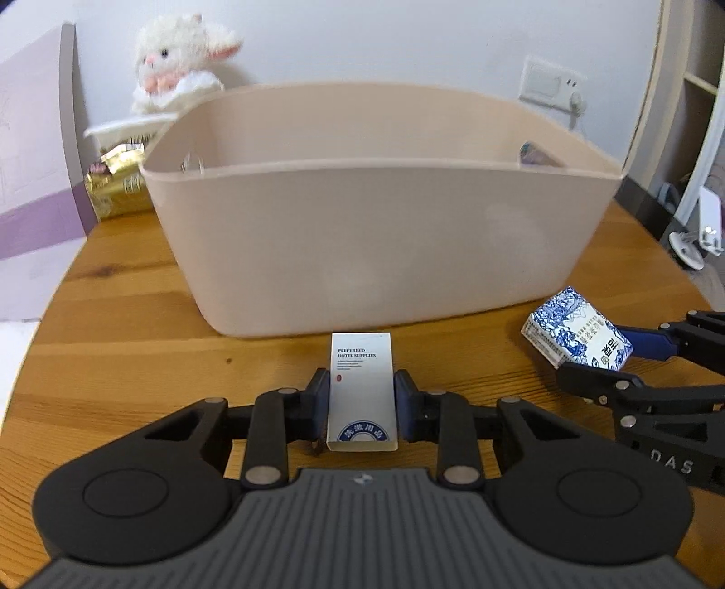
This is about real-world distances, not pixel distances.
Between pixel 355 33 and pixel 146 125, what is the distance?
343 millimetres

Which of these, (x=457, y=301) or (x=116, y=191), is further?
(x=116, y=191)

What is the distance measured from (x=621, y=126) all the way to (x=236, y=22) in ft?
2.777

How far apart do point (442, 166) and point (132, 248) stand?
296 millimetres

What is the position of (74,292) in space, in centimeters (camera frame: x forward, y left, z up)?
(22.8, 26.8, 0.4)

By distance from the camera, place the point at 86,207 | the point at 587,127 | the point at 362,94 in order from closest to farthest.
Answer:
1. the point at 362,94
2. the point at 86,207
3. the point at 587,127

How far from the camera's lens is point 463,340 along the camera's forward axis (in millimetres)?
216

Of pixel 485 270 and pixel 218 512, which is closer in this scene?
pixel 218 512

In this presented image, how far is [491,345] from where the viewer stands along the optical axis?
0.214 m

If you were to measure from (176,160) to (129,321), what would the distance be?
12.4 cm

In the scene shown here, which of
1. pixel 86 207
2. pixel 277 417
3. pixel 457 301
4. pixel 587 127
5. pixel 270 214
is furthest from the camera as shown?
pixel 587 127

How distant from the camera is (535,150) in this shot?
26.8 cm

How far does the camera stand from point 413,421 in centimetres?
10.3

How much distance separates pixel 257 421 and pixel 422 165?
0.349ft

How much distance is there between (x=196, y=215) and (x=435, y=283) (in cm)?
12.6

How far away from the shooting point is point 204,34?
30.5 centimetres

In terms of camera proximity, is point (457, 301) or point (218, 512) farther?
point (457, 301)

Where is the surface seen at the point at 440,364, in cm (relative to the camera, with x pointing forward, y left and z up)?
(20.3, -4.7, -4.1)

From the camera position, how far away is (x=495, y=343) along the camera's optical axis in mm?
215

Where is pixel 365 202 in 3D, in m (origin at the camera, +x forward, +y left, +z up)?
(0.133, -0.001, 0.038)

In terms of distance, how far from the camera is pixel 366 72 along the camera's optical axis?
0.459 m

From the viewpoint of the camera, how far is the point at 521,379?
19.5 centimetres

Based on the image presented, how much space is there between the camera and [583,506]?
4.3 centimetres
